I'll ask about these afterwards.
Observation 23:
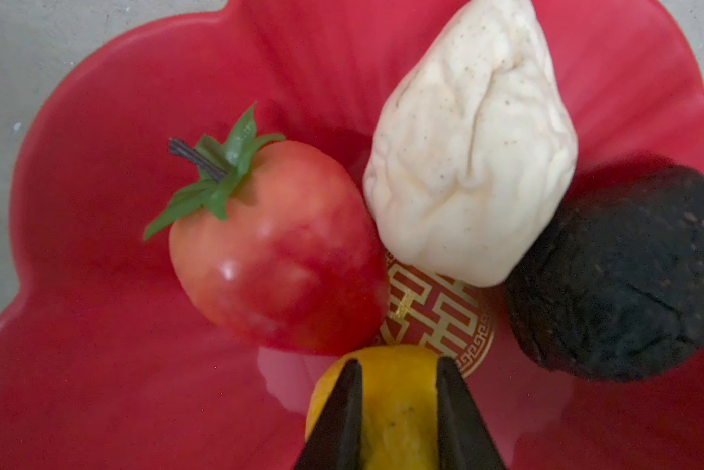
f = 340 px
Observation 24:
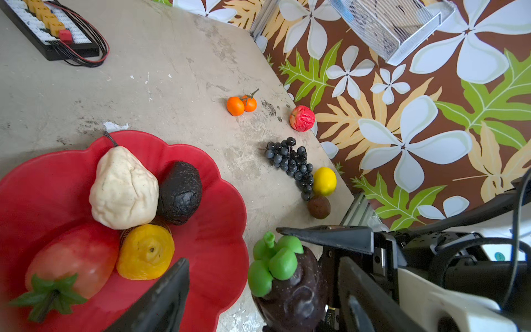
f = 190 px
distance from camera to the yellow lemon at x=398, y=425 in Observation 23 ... 0.08 metres
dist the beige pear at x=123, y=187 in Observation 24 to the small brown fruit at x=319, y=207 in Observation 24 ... 0.37 metres
